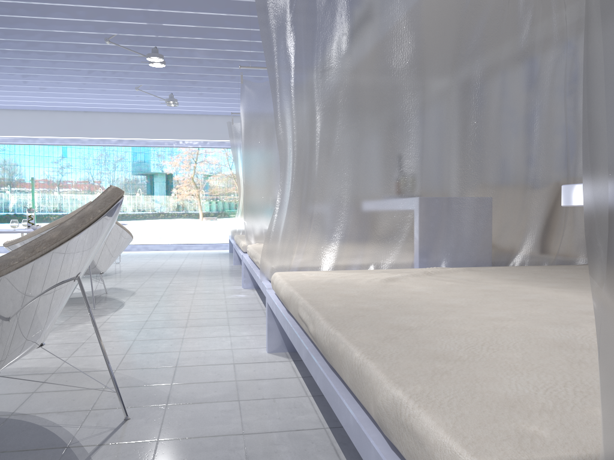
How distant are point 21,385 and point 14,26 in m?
4.31

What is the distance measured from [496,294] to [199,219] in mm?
10058

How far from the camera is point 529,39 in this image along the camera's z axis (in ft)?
9.03

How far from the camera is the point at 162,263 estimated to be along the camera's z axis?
7216 millimetres

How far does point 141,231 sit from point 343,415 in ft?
35.2

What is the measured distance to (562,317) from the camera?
1258mm

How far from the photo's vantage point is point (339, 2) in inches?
102

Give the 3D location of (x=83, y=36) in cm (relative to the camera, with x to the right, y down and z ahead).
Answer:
(-233, -202, 554)

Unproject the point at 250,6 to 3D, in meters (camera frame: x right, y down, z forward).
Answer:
(-0.51, -2.02, 4.79)

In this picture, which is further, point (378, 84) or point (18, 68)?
point (18, 68)

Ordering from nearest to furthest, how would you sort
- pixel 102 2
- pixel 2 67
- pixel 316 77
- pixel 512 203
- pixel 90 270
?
pixel 316 77, pixel 512 203, pixel 90 270, pixel 102 2, pixel 2 67

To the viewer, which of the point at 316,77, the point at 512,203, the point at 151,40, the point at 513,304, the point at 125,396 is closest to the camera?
the point at 513,304

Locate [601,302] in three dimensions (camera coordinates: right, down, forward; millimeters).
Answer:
(211, 52, 380)

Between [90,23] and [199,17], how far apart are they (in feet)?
3.68

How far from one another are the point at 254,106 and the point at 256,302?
5.89 ft

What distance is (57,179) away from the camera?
1083 centimetres

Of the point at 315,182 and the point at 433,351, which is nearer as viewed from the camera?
the point at 433,351

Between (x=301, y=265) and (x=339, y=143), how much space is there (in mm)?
630

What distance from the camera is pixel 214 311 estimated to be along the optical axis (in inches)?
142

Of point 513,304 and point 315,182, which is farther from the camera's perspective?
point 315,182

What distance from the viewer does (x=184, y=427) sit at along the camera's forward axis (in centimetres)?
165

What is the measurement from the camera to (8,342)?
58.9 inches

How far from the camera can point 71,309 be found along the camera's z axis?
3.73 m
